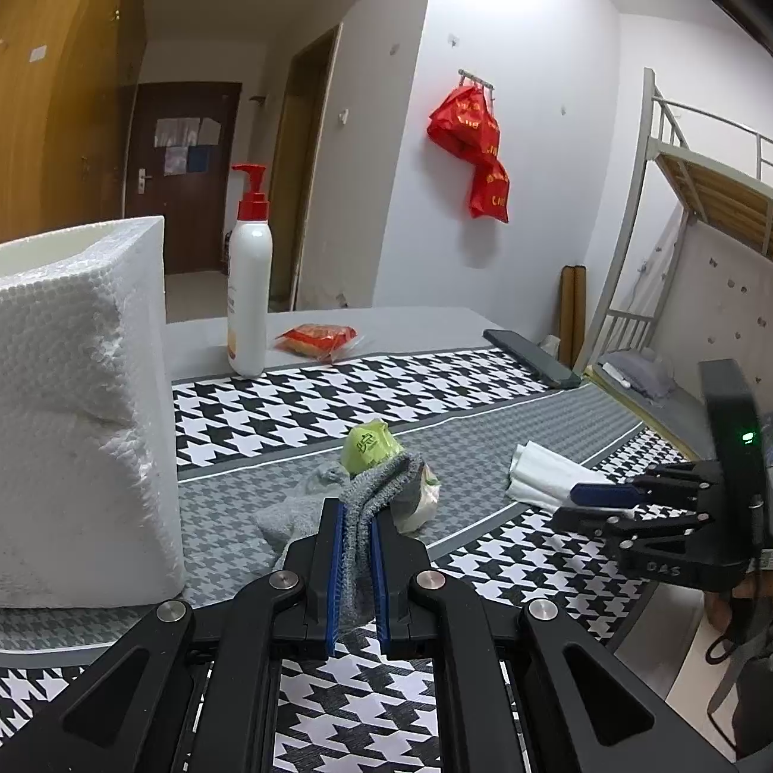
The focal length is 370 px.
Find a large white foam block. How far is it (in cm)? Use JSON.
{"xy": [85, 500], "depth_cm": 10.0}
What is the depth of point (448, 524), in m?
0.230
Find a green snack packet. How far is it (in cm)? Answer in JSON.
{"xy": [370, 444], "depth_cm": 23.1}
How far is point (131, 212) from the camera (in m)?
2.634
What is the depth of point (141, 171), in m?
2.444
